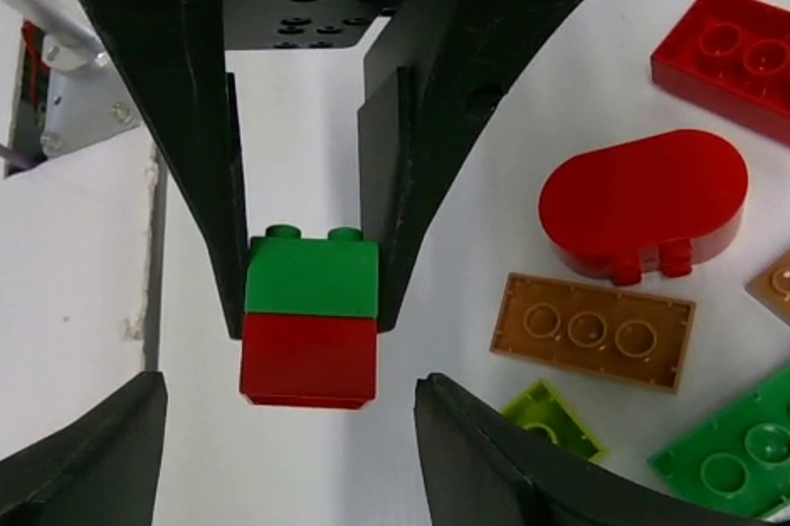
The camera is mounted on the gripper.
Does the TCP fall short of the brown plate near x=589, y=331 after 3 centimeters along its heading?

Yes

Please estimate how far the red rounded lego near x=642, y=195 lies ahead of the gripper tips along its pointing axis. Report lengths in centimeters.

8.6

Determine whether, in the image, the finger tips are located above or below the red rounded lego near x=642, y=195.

Below

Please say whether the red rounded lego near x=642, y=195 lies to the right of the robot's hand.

Yes

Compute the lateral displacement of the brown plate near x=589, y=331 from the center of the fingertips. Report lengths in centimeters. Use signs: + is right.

+10.7

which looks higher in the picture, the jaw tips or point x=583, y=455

The jaw tips

